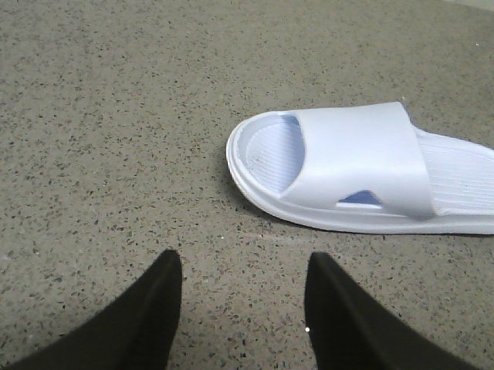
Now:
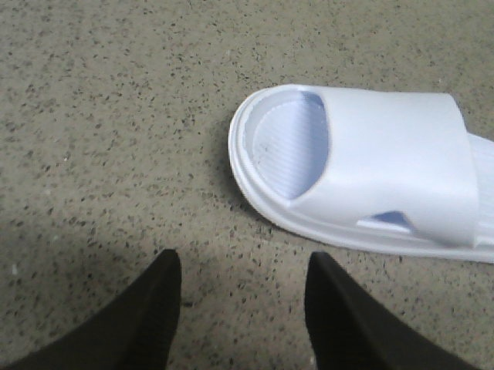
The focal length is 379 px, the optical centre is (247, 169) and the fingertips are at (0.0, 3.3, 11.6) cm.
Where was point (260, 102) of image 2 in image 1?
[247, 125]
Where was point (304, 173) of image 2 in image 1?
[290, 175]
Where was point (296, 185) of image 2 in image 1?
[284, 184]
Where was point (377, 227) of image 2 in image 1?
[354, 207]
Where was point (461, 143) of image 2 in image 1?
[410, 134]
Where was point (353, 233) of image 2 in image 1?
[337, 215]
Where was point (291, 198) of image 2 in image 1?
[280, 191]
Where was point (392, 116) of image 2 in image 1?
[353, 122]
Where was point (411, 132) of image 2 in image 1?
[368, 132]
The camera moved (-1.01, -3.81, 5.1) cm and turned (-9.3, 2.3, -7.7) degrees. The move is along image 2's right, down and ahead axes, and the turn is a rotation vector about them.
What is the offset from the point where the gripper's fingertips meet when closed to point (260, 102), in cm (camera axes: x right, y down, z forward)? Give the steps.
Same point in image 1: (247, 125)
Lens distortion: small
Corrected for the turn = (247, 125) rotated by (9.3, -2.3, 7.7) degrees = (242, 60)
Parallax in y = 60 - 102 = -42 px
Pixels from centre = 60 - 169 = -109 px
Depth = (focal length * move down - pixels from centre * move ahead) / parallax = (379 * (-3.81) - (-109) * 5.1) / (-42) = (-1443.99 - (-555.9)) / (-42) = -888.09 / (-42) = 21.1 cm
Right of the camera = (x - centre x) * depth / focal length = (260 - 247) * 21.1 / 379 = 0.7 cm
Down from the camera = (y - centre y) * depth / focal length = (102 - 169) * 21.1 / 379 = -3.7 cm
From the fingertips = (right, down, depth) - fingertips = (0.7, -3.7, 21.1) - (0.0, 3.3, 11.6) = (0.7, -7.0, 9.5) cm
Is that point where the fingertips would close? no
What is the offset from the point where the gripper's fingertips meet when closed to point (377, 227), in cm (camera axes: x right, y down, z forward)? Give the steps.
Same point in image 1: (354, 207)
Lens distortion: small
Corrected for the turn = (354, 207) rotated by (9.3, -2.3, 7.7) degrees = (335, 158)
Parallax in y = 158 - 227 = -69 px
Pixels from centre = 158 - 169 = -11 px
Depth = (focal length * move down - pixels from centre * move ahead) / parallax = (379 * (-3.81) - (-11) * 5.1) / (-69) = (-1443.99 - (-56.1)) / (-69) = -1387.89 / (-69) = 20.1 cm
Right of the camera = (x - centre x) * depth / focal length = (377 - 247) * 20.1 / 379 = 6.9 cm
Down from the camera = (y - centre y) * depth / focal length = (227 - 169) * 20.1 / 379 = 3.1 cm
From the fingertips = (right, down, depth) - fingertips = (6.9, 3.1, 20.1) - (0.0, 3.3, 11.6) = (6.9, -0.2, 8.5) cm
Is that point where the fingertips would close? no
